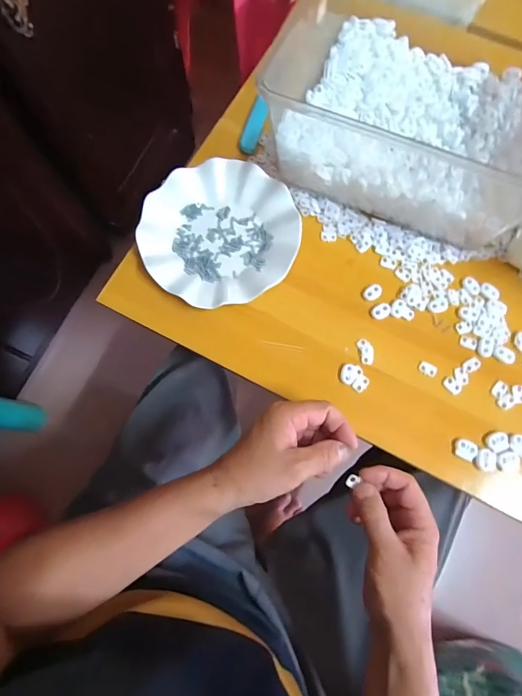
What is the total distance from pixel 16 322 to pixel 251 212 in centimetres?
63.2

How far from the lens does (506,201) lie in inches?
17.10

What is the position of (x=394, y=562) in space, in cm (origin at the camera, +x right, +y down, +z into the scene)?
(11.1, 17.9, 32.2)

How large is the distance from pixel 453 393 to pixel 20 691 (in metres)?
0.45

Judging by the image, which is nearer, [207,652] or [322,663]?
[207,652]

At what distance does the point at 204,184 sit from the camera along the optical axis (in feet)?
1.55

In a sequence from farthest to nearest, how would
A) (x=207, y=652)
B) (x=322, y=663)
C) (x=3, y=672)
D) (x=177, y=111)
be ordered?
(x=177, y=111) → (x=322, y=663) → (x=207, y=652) → (x=3, y=672)

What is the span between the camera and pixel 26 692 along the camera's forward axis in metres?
0.28

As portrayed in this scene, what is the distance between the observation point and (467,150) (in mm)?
469

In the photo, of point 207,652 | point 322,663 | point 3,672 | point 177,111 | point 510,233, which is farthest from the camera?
point 177,111

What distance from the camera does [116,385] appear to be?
1016 mm

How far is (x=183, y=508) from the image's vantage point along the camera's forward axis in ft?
1.07

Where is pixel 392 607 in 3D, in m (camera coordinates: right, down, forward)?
(0.107, 0.211, 0.314)

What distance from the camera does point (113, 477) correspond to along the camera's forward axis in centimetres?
49.4

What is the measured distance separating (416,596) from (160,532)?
0.720 feet

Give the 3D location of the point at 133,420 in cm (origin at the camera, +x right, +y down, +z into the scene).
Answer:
(-17.5, 9.9, 52.9)

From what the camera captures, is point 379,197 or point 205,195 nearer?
point 379,197

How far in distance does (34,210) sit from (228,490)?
2.337ft

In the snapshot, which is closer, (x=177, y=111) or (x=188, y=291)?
(x=188, y=291)

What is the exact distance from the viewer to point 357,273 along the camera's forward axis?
1.505ft

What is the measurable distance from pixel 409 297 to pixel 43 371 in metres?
0.85

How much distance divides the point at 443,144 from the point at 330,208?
0.517 ft

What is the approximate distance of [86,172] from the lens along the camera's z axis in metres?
0.79
